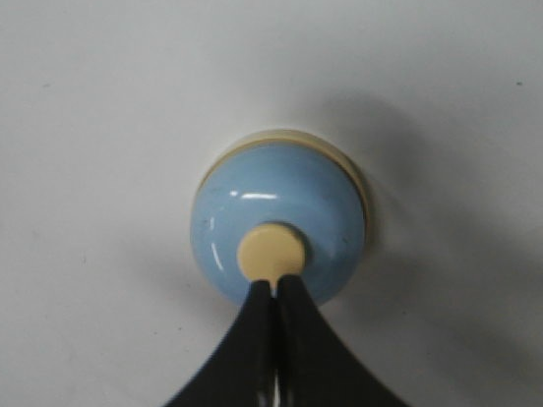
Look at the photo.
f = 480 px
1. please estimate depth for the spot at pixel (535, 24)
It's roughly 0.16 metres from the lens.
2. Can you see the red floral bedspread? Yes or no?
no
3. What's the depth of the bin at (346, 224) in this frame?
The camera can't see the bin from here.
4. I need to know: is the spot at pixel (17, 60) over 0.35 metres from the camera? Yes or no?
no
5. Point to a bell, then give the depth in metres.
(300, 210), 0.14 metres
